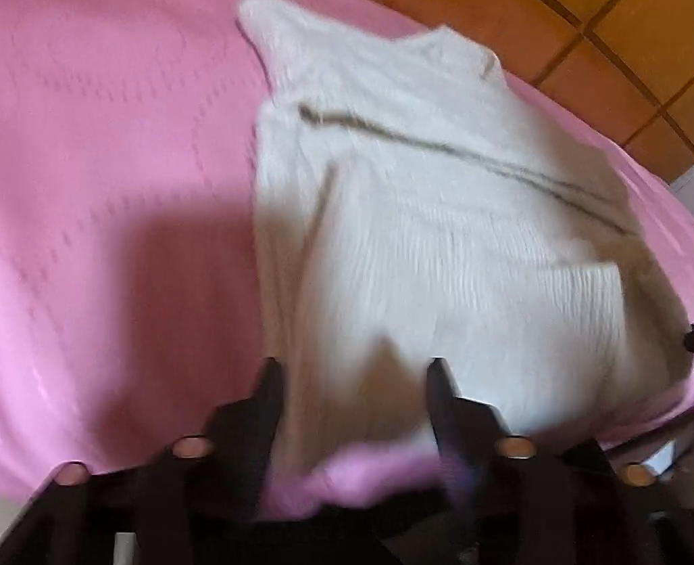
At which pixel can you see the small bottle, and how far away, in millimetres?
No small bottle visible
At which pixel can you see the white ribbed garment, and how far away, in millimetres?
(445, 229), 239 mm
